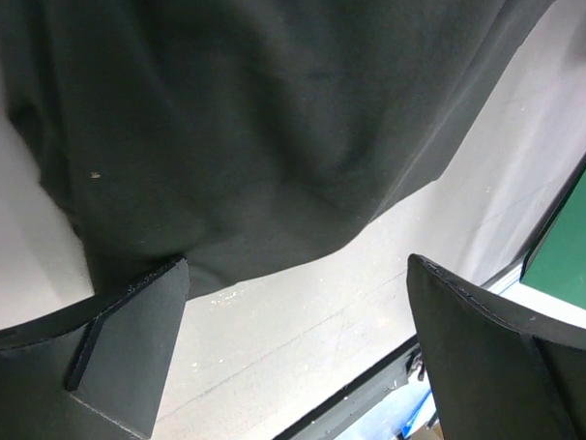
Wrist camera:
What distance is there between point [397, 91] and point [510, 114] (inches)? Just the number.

9.1

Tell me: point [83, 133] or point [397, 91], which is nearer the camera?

point [83, 133]

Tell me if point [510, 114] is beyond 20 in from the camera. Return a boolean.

false

